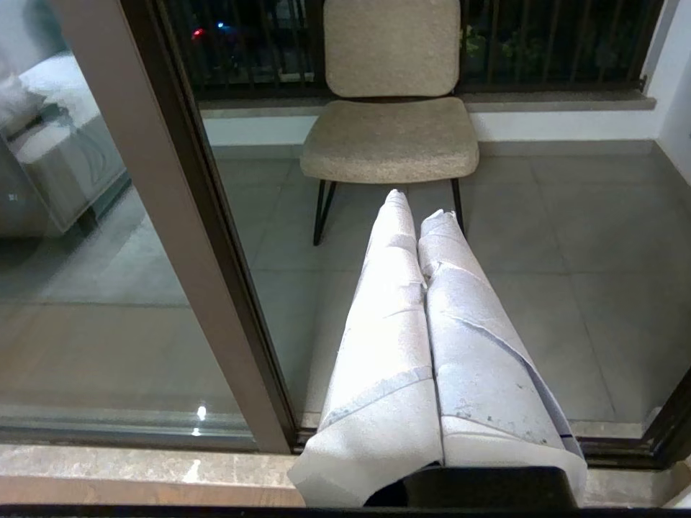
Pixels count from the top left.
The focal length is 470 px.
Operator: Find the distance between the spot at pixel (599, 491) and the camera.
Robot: 102.9 cm
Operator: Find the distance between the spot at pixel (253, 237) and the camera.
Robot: 189.4 cm
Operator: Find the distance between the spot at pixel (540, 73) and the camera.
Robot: 197.1 cm
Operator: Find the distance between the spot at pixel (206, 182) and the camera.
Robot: 68.9 cm
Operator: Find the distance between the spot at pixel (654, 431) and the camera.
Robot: 101.7 cm
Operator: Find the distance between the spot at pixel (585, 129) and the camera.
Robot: 199.2 cm
